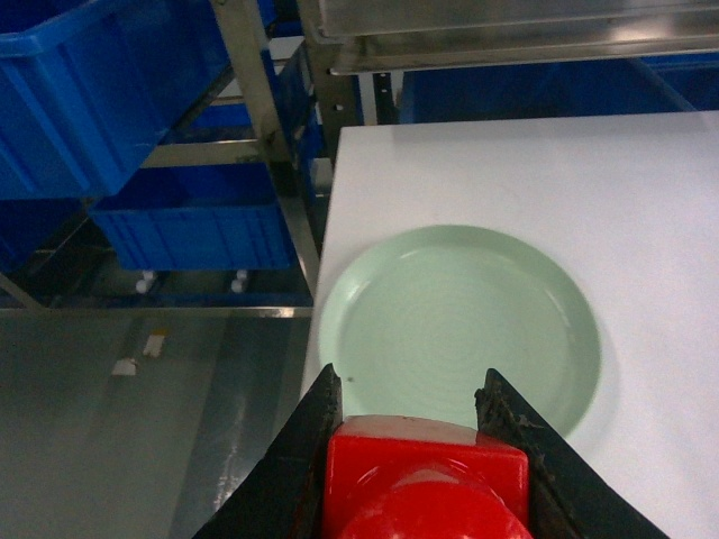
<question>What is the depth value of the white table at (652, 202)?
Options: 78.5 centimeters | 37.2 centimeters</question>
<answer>37.2 centimeters</answer>
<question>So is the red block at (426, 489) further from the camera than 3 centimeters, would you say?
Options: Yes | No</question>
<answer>Yes</answer>
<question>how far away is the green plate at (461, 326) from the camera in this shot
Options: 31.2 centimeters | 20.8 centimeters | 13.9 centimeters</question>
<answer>31.2 centimeters</answer>
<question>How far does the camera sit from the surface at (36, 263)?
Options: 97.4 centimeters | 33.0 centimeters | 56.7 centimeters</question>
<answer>97.4 centimeters</answer>
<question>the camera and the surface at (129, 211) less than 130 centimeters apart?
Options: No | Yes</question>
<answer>Yes</answer>
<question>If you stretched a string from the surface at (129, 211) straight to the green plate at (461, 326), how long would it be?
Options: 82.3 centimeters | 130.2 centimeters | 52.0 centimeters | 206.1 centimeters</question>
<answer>82.3 centimeters</answer>
